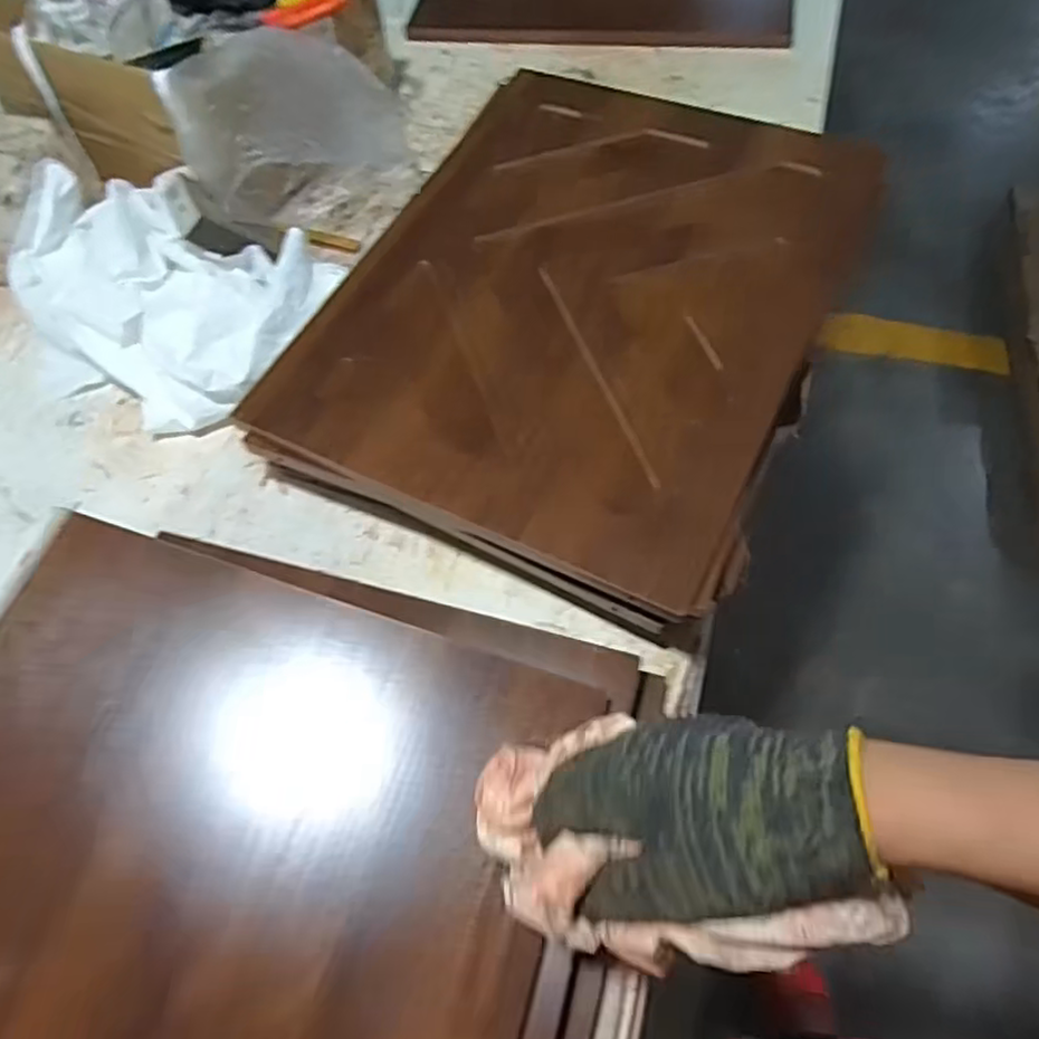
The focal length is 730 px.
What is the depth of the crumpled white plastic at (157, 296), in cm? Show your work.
Edge pixels: (33, 170), (331, 294)
Actual size ≈ 26.4 cm
Size in pixels = √((331 - 33)² + (294 - 170)²) = 323 px
Depth = focal length · actual size / size in pixels = 730 · 26.4 / 323 = 59.7 cm
